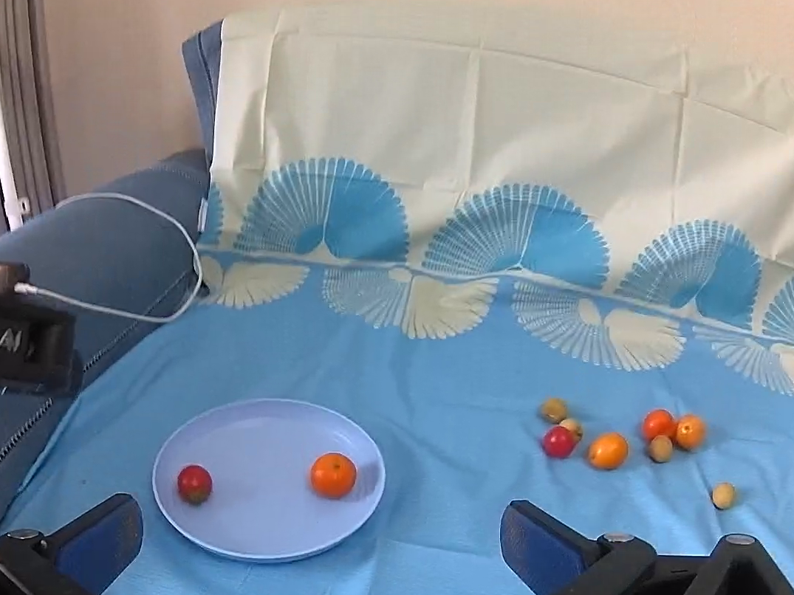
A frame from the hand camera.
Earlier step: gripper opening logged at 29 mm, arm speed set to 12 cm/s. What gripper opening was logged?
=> The logged gripper opening was 29 mm.
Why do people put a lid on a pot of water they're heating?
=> A lid keeps the heat in, so the water boils sooner.
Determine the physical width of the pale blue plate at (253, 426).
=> 19.7 cm.
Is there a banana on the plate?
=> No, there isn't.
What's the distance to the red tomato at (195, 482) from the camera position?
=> 44.3 cm.
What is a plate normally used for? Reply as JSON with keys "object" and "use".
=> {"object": "plate", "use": "holding or serving food"}
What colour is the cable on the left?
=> White.
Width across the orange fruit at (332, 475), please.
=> 4.0 cm.
